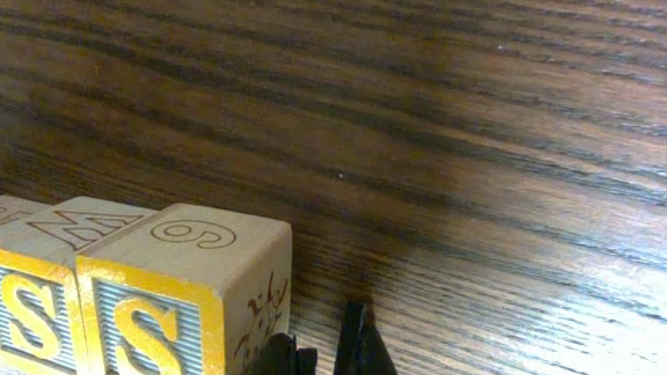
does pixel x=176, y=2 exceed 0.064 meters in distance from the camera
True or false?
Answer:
True.
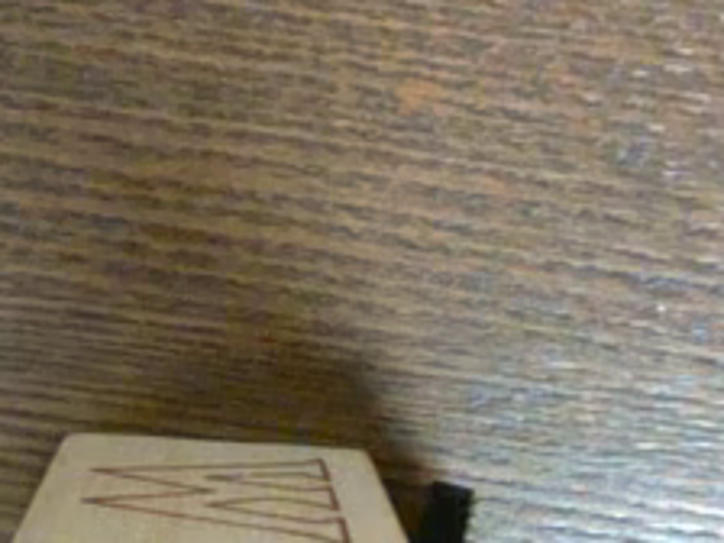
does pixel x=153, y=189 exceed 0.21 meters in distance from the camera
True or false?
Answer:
False.
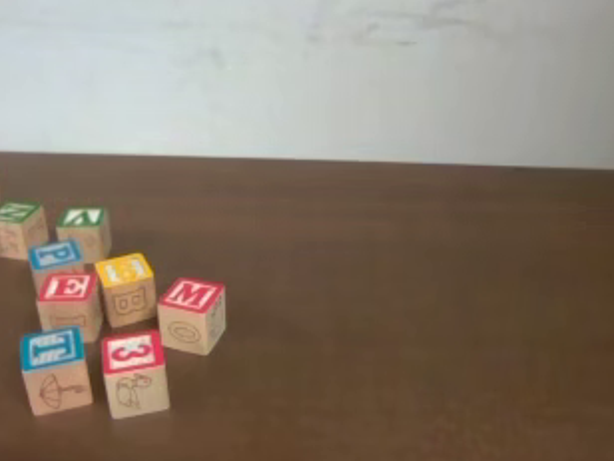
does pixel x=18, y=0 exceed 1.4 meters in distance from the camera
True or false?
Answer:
False.
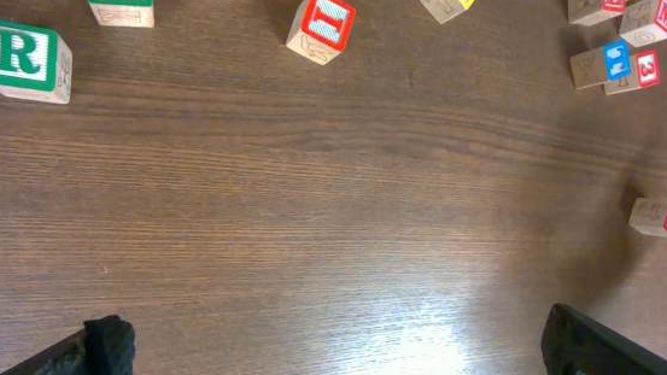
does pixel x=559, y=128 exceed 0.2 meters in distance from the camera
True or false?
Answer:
True.
